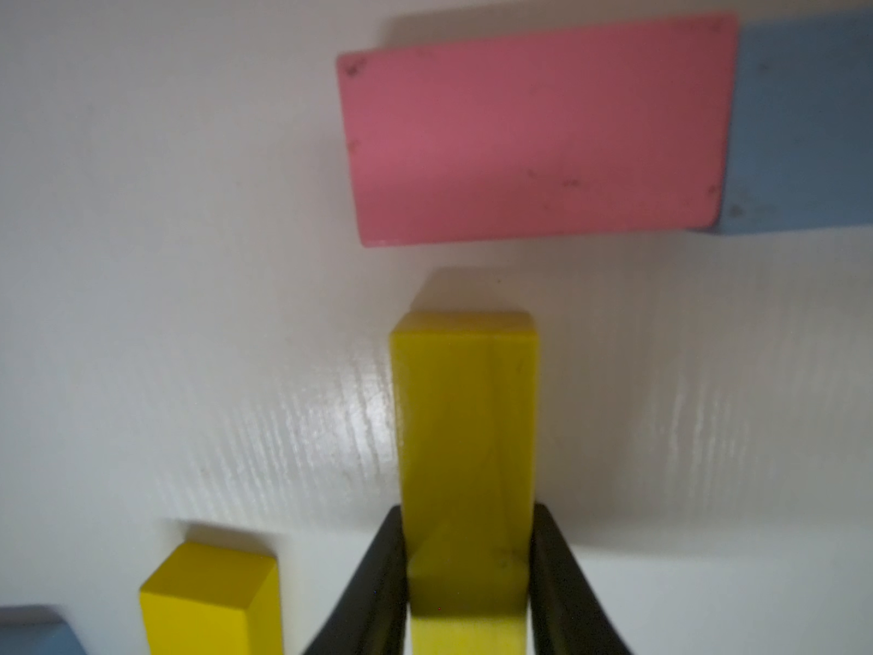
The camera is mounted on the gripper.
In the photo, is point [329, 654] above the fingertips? no
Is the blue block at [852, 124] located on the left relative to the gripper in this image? no
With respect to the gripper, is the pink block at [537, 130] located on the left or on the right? right
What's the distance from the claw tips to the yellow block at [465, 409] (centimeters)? 4.2
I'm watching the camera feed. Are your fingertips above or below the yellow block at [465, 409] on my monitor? below
